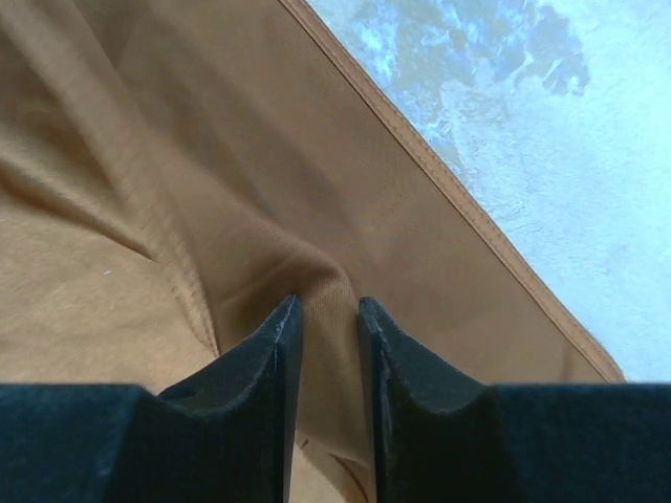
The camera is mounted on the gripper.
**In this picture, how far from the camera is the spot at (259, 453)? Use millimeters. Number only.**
69

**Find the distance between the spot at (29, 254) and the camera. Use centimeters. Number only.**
16.0

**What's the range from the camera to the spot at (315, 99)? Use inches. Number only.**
6.8

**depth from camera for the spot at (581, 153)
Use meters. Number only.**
0.190

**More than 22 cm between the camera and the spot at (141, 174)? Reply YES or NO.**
NO

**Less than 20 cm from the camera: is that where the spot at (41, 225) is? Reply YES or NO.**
YES

